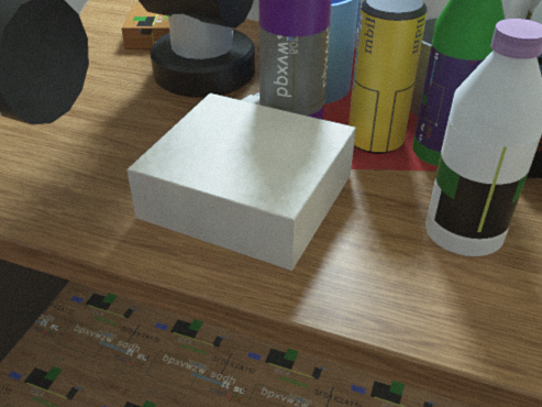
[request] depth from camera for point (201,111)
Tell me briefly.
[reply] Point (201,111) sits 519 mm from the camera.
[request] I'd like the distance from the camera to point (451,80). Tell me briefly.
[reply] The range from the camera to point (451,80) is 491 mm.
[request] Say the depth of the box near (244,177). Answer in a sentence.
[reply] The box near (244,177) lies at roughly 445 mm from the camera.
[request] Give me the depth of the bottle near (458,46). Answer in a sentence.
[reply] By my estimate, the bottle near (458,46) is 472 mm from the camera.
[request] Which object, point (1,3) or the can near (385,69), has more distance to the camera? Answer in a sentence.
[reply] Between point (1,3) and the can near (385,69), the greater distance from the camera belongs to the can near (385,69).
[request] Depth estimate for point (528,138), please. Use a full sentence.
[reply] The distance from the camera to point (528,138) comes out to 390 mm.
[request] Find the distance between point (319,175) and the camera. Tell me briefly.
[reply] The distance from the camera to point (319,175) is 447 mm.
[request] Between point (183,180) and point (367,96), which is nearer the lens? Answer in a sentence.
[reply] Comparing how far point (367,96) and point (183,180) are from the camera, the nearer is point (183,180).
